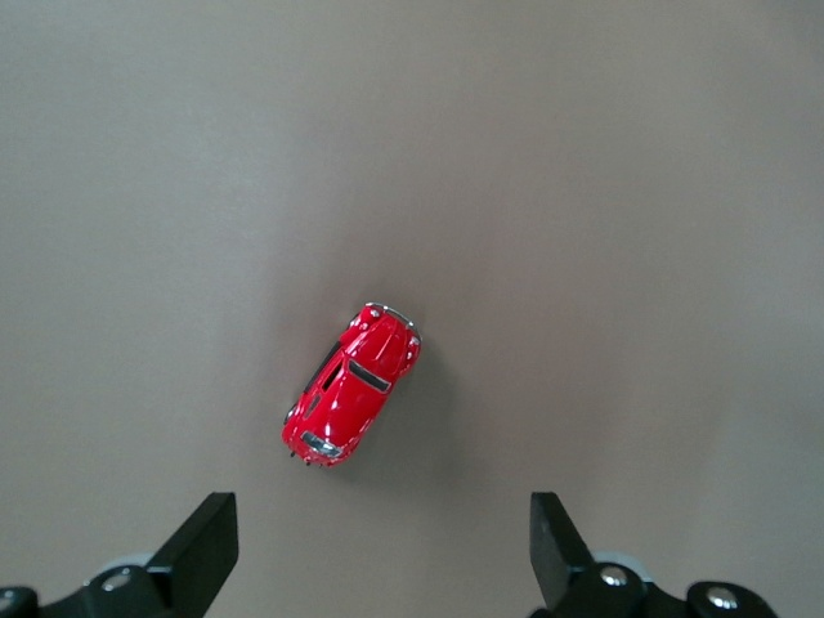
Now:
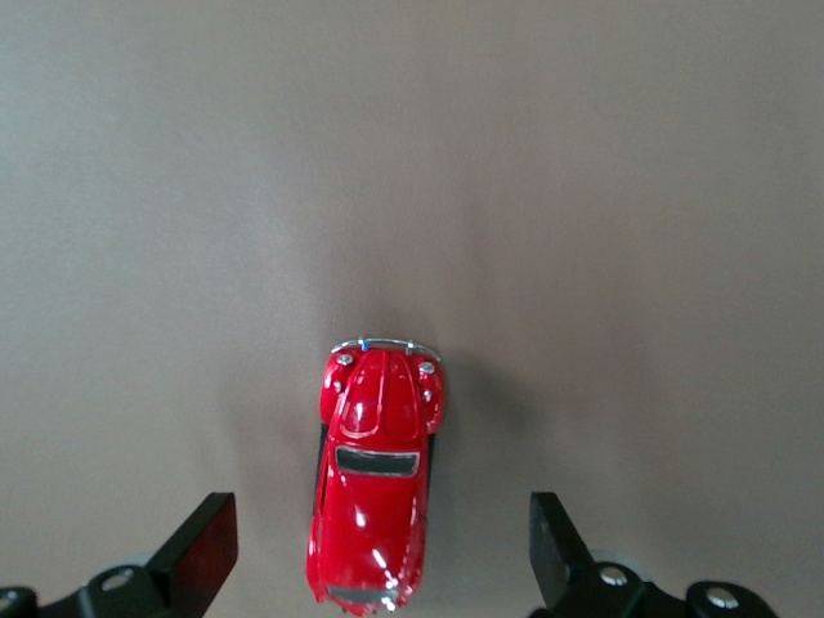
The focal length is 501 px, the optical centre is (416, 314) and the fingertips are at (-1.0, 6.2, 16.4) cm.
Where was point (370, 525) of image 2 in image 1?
[348, 410]
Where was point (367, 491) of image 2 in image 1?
[356, 390]
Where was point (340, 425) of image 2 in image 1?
[357, 348]
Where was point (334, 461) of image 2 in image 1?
[345, 365]
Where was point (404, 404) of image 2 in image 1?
[395, 354]
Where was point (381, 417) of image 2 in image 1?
[380, 355]
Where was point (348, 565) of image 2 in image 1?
[324, 426]
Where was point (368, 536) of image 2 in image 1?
[344, 415]
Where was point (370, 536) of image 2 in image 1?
[345, 415]
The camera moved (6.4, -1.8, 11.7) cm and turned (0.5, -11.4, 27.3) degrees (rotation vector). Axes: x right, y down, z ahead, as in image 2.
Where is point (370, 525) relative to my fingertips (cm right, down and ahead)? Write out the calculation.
Same point in image 1: (348, 410)
Lens distortion: small
With the camera's turn undone = (348, 410) rotated by (-0.5, 11.4, -27.3) degrees = (497, 412)
Shift in x = 497 - 370 = 127 px
Pixels from centre = 497 - 416 = 81 px
Depth = (focal length * move right - pixels from centre * move ahead) / shift = (501 * 6.4 - 81 * 11.7) / 127 = (3206.4 - 947.7) / 127 = 2258.7 / 127 = 17.8 cm
Right of the camera = (x - centre x) * depth / focal length = (370 - 416) * 17.8 / 501 = -1.6 cm
Down from the camera = (y - centre y) * depth / focal length = (525 - 314) * 17.8 / 501 = 7.5 cm
Offset = (right, down, depth) - fingertips = (-1.6, 7.5, 17.8) - (-1.0, 6.2, 16.4) = (-0.6, 1.3, 1.4) cm
Is that point where the fingertips would close? maybe
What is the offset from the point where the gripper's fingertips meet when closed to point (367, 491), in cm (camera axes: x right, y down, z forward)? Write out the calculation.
Same point in image 1: (356, 390)
Lens distortion: small
With the camera's turn undone = (356, 390) rotated by (-0.5, 11.4, -27.3) degrees = (495, 390)
Shift in x = 495 - 367 = 128 px
Pixels from centre = 495 - 416 = 79 px
Depth = (focal length * move right - pixels from centre * move ahead) / shift = (501 * 6.4 - 79 * 11.7) / 128 = (3206.4 - 924.3) / 128 = 2282.1 / 128 = 17.8 cm
Right of the camera = (x - centre x) * depth / focal length = (367 - 416) * 17.8 / 501 = -1.7 cm
Down from the camera = (y - centre y) * depth / focal length = (491 - 314) * 17.8 / 501 = 6.3 cm
Offset = (right, down, depth) - fingertips = (-1.7, 6.3, 17.8) - (-1.0, 6.2, 16.4) = (-0.7, 0.1, 1.4) cm
Is that point where the fingertips would close? maybe
